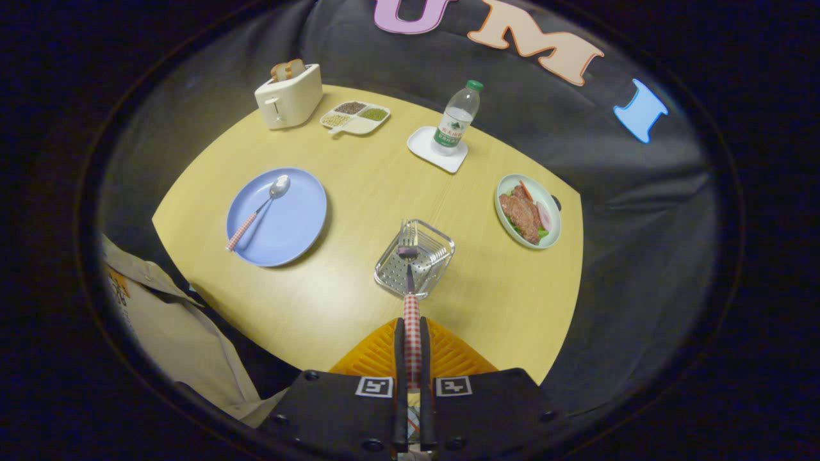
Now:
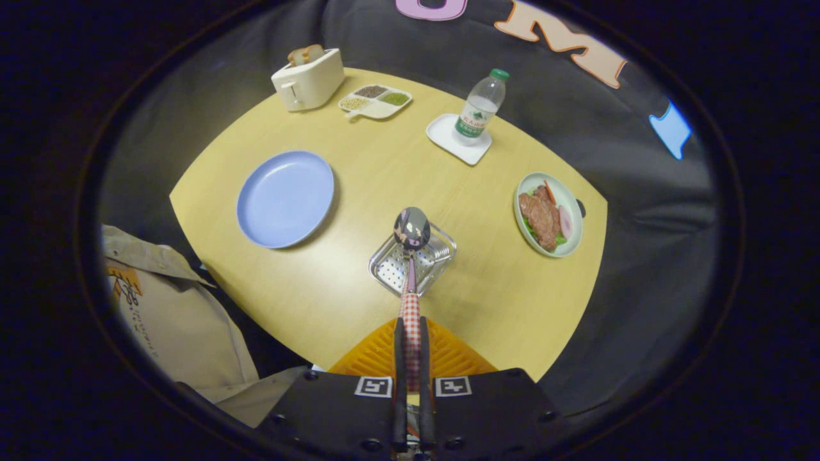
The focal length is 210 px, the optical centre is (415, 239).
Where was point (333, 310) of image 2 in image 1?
[338, 323]
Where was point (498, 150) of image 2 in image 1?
[474, 157]
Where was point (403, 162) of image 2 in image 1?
[388, 174]
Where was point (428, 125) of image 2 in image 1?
[408, 138]
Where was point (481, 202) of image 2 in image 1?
[465, 206]
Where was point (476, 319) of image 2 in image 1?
[478, 315]
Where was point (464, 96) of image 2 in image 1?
[439, 109]
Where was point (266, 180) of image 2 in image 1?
[255, 198]
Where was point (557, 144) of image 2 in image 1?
[527, 147]
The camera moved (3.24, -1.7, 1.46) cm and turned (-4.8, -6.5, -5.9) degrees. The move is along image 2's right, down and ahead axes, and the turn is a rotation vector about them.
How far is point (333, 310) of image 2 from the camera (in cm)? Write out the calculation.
In image 1: (338, 323)
Lens distortion: too large to triangulate
Depth by eye ≈ 31.7 cm
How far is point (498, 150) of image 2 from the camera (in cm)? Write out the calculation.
In image 1: (474, 157)
Lens distortion: too large to triangulate
Depth by eye ≈ 42.7 cm
